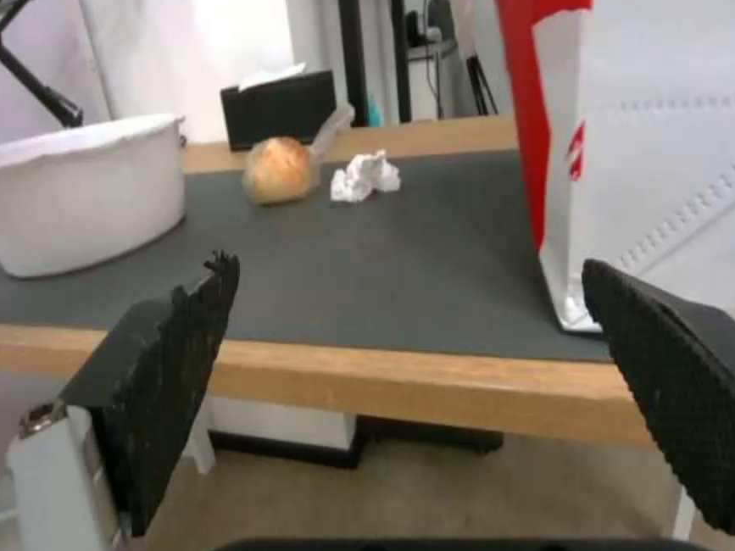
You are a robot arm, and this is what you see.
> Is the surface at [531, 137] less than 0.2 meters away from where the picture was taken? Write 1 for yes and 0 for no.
0
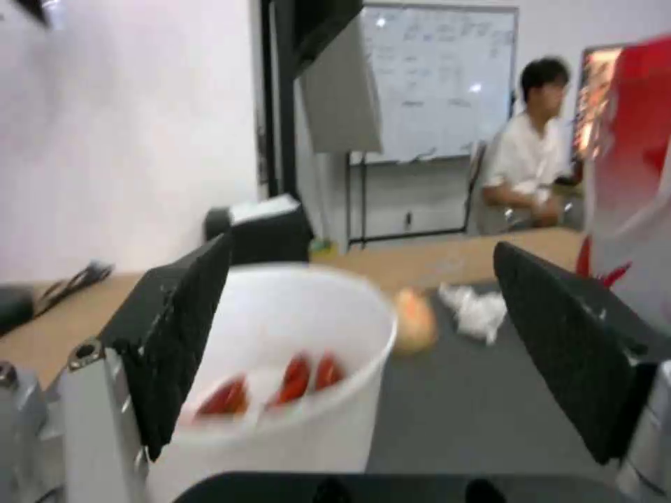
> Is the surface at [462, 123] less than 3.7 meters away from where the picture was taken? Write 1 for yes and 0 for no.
1
